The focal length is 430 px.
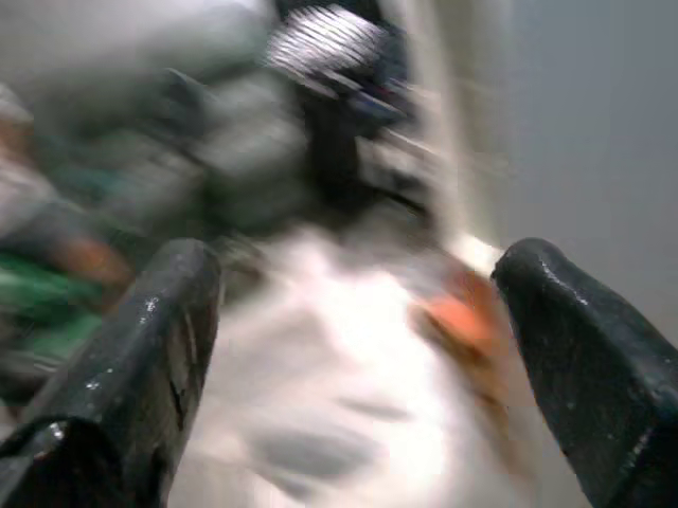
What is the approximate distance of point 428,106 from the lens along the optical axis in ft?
3.089

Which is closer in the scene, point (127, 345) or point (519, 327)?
point (127, 345)

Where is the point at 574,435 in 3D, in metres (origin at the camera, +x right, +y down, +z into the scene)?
(0.040, 0.031, 0.072)

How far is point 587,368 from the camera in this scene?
7.0 centimetres

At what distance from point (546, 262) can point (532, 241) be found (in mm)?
11

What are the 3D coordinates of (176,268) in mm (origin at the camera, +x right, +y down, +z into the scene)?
(-32, 3, 82)

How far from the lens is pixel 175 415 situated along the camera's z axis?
0.230ft

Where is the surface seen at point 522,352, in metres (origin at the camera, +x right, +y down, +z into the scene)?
(0.038, 0.021, 0.088)

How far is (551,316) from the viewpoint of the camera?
7.8 cm

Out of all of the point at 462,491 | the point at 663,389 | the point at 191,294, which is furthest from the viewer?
the point at 462,491

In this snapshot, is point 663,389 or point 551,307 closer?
point 663,389

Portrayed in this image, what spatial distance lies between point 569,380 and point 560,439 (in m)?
0.011

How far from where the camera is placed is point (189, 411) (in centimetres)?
7.5

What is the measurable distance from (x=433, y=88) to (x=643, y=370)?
947 mm

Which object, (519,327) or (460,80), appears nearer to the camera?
(519,327)

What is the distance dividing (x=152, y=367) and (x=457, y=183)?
995 millimetres

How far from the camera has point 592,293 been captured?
7.3 centimetres

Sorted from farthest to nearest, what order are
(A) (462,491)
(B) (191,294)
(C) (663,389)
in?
(A) (462,491), (B) (191,294), (C) (663,389)

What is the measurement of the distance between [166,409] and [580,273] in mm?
76

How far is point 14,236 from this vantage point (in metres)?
0.931

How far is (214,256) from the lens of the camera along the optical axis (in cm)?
9.6

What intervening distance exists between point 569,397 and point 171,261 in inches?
3.07

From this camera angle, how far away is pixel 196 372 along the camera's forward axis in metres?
0.078
